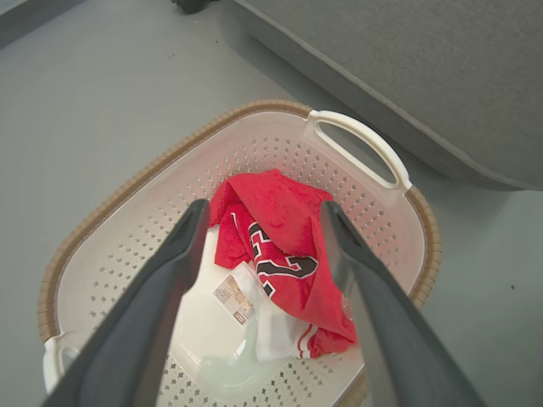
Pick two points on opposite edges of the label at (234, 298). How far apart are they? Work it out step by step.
Physical size ≈ 5.2 cm
Opposite edges: (221, 283), (249, 316)
Size in the image = √((249 - 221)² + (316 - 283)²) = 43 px
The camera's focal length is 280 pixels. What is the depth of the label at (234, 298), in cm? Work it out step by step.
Distance from the camera = focal length × physical size / size in the image = 280 × 5.2 / 43 = 33.9 cm
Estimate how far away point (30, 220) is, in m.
0.38
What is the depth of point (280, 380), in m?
0.29
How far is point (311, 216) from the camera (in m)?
0.25
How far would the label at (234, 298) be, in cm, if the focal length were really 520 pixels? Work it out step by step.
Distance from the camera = focal length × physical size / size in the image = 520 × 5.2 / 43 = 62.9 cm
